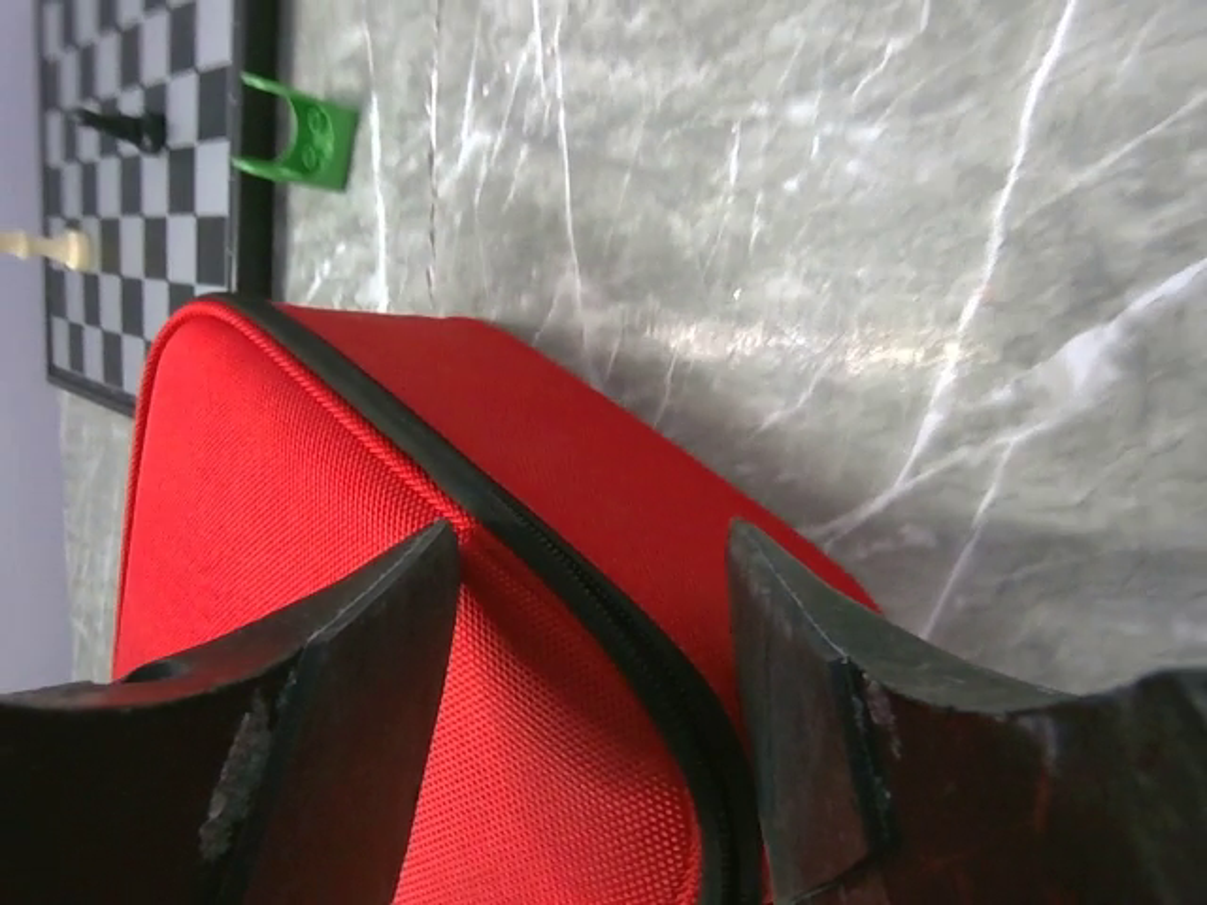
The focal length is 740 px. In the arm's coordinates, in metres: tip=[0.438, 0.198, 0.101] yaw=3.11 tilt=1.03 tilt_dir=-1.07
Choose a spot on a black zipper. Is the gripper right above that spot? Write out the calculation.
Black zipper: pixel (668, 687)
Spot straight below the gripper: (591, 540)
Gap right in the image ≈ 0.025 m
Gap up in the image ≈ -0.022 m
Image right, in the arm's axes = (cos(yaw), sin(yaw)) = (cos(3.11), sin(3.11)) = (-1.000, 0.032)
Image up, in the arm's axes = (-sin(yaw), cos(yaw)) = (-0.032, -1.000)
Move = gap right × image right + gap up × image up = 0.025 × (-1.000, 0.032) + (-0.022) × (-0.032, -1.000) = (-0.024, 0.023) m
Goal = tip + move = (0.438, 0.198) + (-0.024, 0.023) = (0.414, 0.221) m
Distance to move = √((-0.024)² + 0.023²) = 0.033 m
Lined up (within 0.02 m)? 0.033 ≥ 0.02, so no
